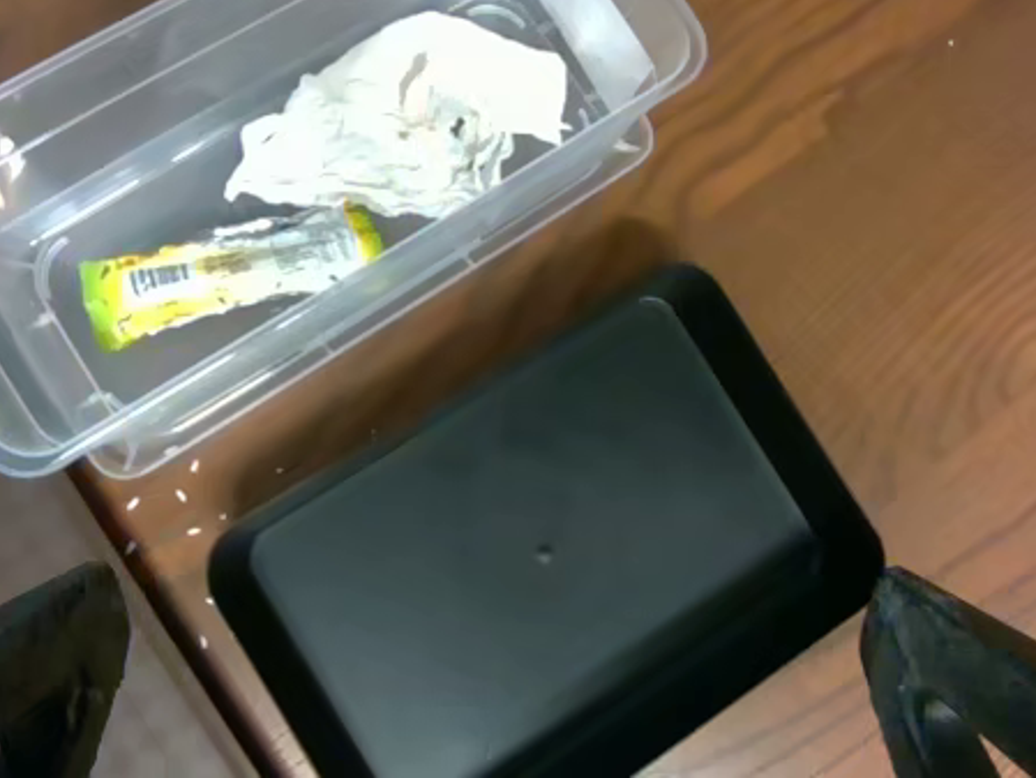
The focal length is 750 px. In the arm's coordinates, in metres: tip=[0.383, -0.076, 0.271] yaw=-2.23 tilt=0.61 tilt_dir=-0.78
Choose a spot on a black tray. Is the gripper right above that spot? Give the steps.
Black tray: at (529, 585)
Spot straight below the gripper: (440, 527)
Error right in the picture ≈ 0.044 m
Error up in the picture ≈ -0.028 m
Picture right, in the arm's axes = (cos(yaw), sin(yaw)) = (cos(-2.23), sin(-2.23)) = (-0.612, -0.790)
Picture up, in the arm's axes = (-sin(yaw), cos(yaw)) = (0.790, -0.612)
Move = error right × picture right + error up × picture up = 0.044 × (-0.612, -0.790) + (-0.028) × (0.790, -0.612) = (-0.049, -0.018) m
Target = tip + move = (0.383, -0.076) + (-0.049, -0.018) = (0.334, -0.094) m
Distance to move = √((-0.049)² + (-0.018)²) = 0.052 m
Lined up (within 0.02 m)? 0.052 ≥ 0.02, so no
